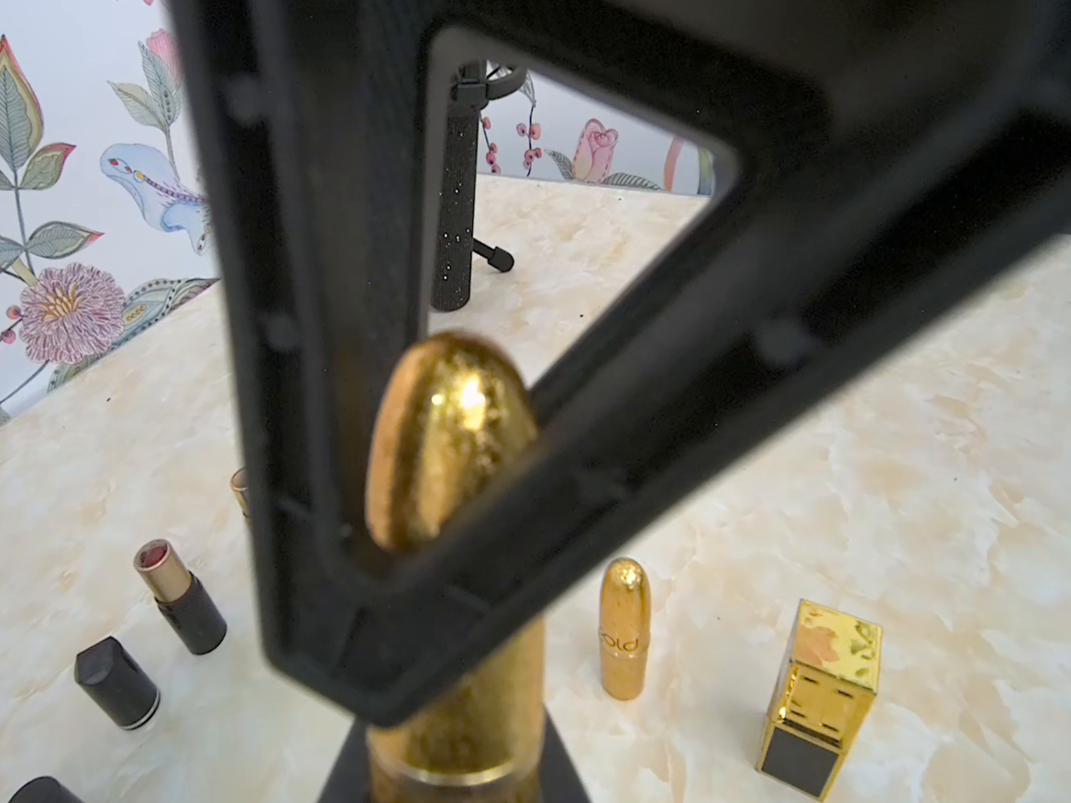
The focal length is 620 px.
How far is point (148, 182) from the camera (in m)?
0.568
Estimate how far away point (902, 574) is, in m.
0.282
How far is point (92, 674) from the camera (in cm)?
26.1
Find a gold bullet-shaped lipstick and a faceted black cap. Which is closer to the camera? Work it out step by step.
Gold bullet-shaped lipstick: at (625, 601), depth ≈ 22.1 cm
Faceted black cap: at (112, 678), depth ≈ 26.4 cm
Comparison: 22.1 < 26.4
Closer: gold bullet-shaped lipstick
